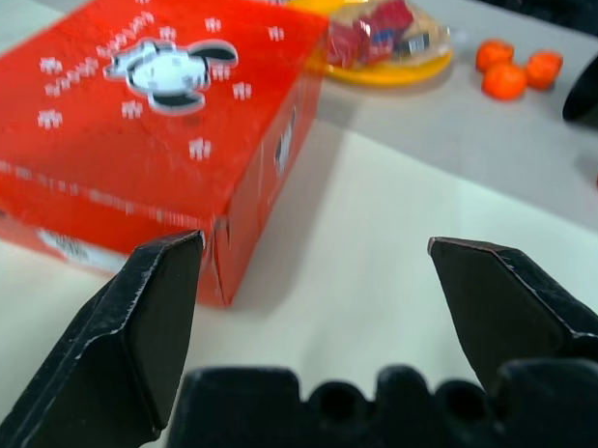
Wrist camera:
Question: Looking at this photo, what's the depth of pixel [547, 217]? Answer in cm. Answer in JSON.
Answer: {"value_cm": 28.0}

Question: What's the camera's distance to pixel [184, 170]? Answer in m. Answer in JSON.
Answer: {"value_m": 0.170}

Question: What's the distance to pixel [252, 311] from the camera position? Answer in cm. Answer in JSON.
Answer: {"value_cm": 20.3}

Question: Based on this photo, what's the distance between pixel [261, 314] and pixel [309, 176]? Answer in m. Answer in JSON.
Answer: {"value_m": 0.116}

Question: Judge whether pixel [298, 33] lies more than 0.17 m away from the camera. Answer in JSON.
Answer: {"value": true}

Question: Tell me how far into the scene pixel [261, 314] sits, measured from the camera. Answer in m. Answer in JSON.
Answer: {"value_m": 0.202}

